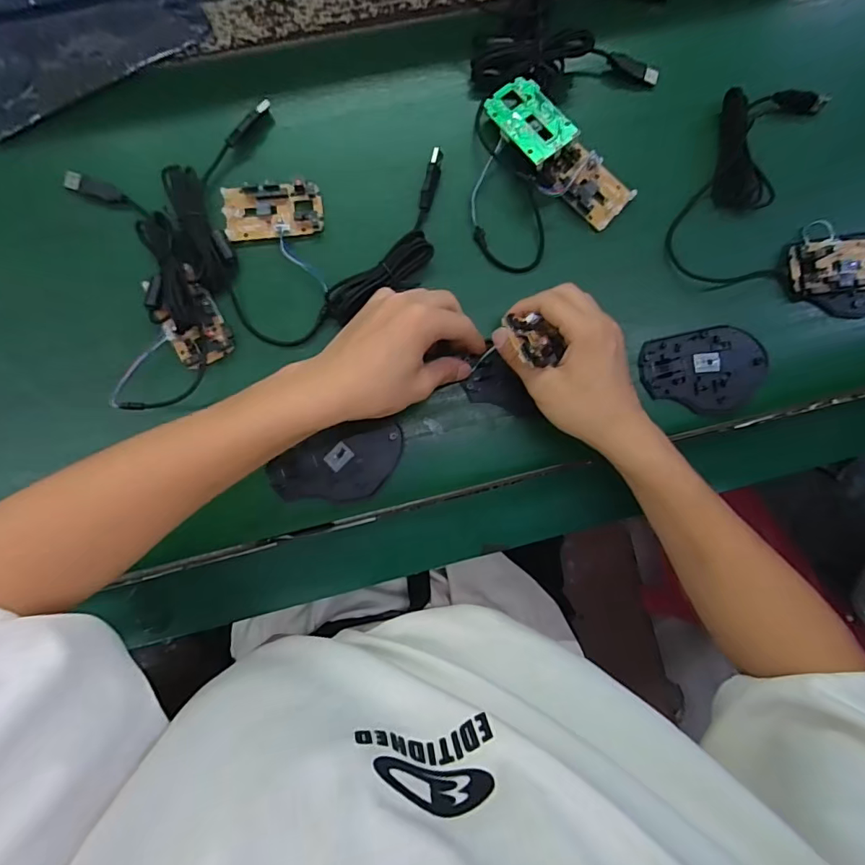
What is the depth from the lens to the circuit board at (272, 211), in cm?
41.1
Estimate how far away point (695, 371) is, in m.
0.422
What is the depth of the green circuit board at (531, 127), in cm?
41.4
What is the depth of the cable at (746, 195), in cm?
43.9
